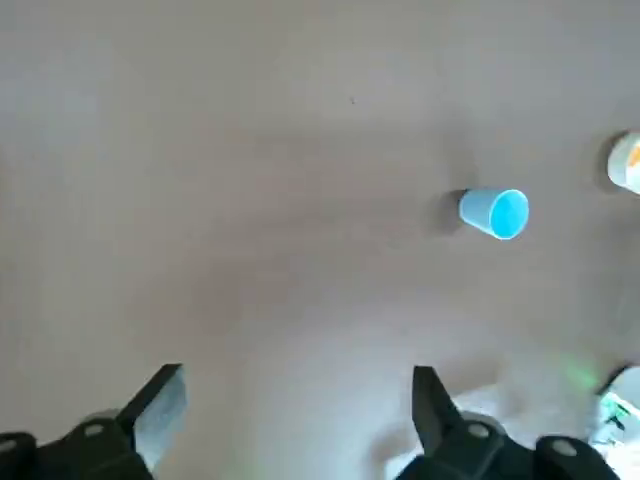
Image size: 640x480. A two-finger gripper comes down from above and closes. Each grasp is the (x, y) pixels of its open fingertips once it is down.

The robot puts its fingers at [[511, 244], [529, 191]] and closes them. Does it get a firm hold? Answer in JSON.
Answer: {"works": false, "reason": "misses"}

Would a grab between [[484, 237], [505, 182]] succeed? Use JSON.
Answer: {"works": true}

